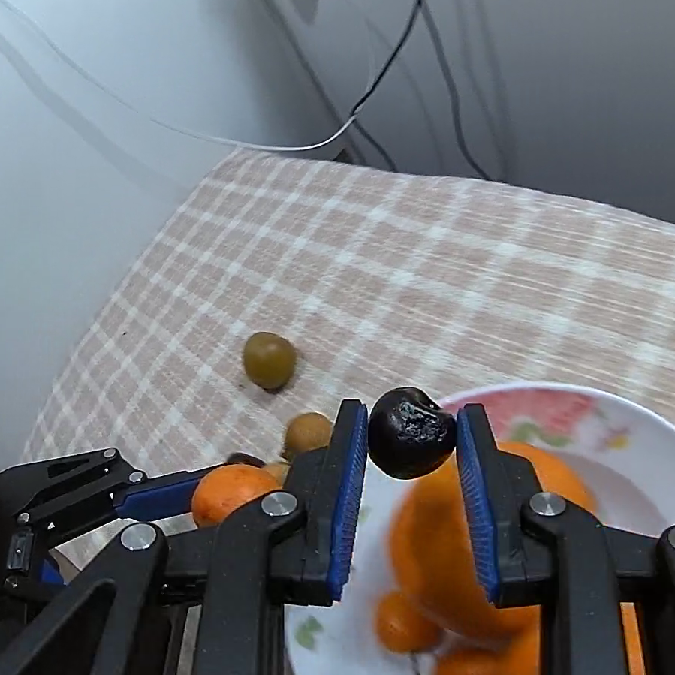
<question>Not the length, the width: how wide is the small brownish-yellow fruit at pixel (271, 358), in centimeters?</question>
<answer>Maybe 3 centimeters.</answer>
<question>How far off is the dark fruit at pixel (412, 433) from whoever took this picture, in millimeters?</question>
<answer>Roughly 119 millimeters from the viewpoint.</answer>
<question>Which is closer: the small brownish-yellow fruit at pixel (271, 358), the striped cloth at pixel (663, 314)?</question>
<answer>The striped cloth sits closer.</answer>
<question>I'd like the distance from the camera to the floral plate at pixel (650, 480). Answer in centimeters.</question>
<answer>The camera is 15 centimeters from the floral plate at pixel (650, 480).</answer>
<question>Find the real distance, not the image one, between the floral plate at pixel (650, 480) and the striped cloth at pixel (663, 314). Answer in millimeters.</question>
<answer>I'd say 90 millimeters.</answer>
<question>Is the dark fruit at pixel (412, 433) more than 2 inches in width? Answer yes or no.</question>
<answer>no</answer>
